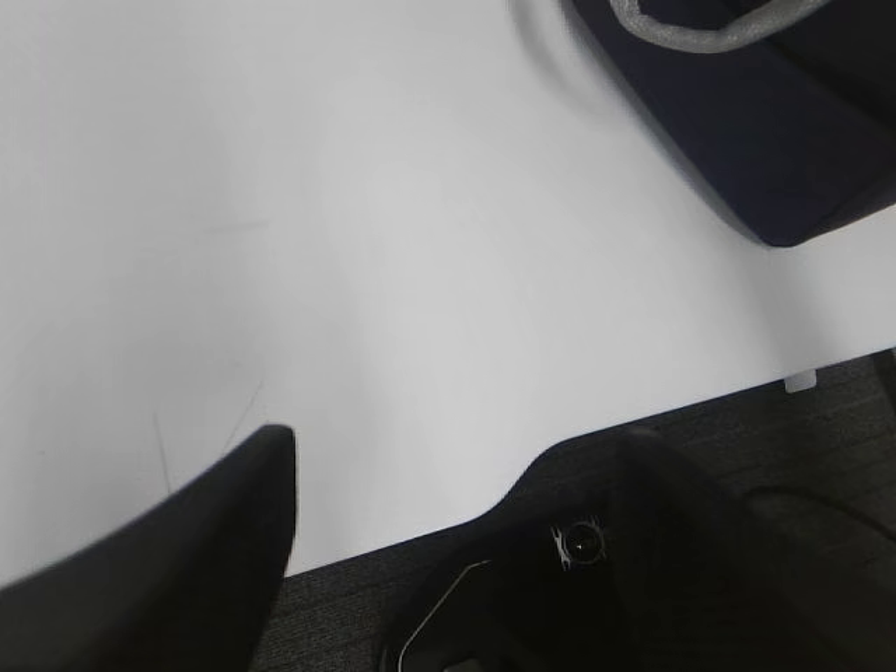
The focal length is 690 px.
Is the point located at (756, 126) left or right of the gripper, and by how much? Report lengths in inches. right by 6.2
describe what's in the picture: it's a view down onto a white table with a few scuff marks, with dark gripper fingers at the bottom, a dark object at the top right and a dark floor past the table's edge.
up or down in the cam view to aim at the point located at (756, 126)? up
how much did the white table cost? can't tell from the photo
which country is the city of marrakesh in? morocco
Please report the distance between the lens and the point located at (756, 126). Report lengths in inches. 14.5
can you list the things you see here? a white tabletop, a dark navy object with a grey cord or strap, two dark gripper fingers, a cable and a dark floor.
